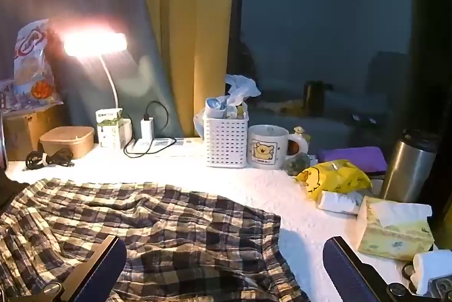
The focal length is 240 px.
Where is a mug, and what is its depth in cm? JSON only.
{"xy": [270, 148], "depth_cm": 50.8}
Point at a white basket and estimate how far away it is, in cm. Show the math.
Position in the image: (223, 135)
Edge pixels: (226, 118), (226, 167)
Size in the image = 167 - 118 = 49 px
True size ≈ 10.9 cm
Depth = focal length * true size / size in the image = 240 * 10.9 / 49 = 53.4 cm
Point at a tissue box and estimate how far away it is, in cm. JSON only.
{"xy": [402, 241], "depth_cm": 25.0}
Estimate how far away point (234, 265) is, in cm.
26.2
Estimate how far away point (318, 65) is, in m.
0.60
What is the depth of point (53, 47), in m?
0.49
